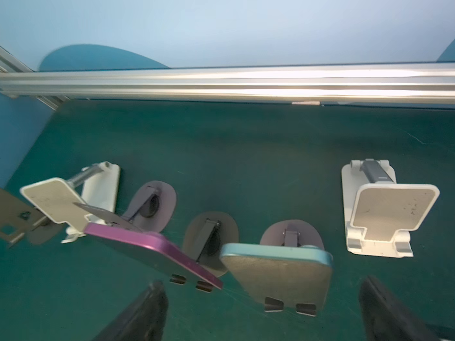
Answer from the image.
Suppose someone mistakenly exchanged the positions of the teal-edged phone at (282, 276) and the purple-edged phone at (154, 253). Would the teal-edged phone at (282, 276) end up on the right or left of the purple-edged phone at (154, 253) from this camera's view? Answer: Left.
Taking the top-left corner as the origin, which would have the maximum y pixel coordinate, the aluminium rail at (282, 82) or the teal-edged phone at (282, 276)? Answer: The teal-edged phone.
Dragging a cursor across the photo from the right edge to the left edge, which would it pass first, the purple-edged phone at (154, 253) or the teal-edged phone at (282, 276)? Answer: The teal-edged phone.
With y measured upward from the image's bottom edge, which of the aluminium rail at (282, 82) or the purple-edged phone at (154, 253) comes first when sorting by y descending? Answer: The aluminium rail.
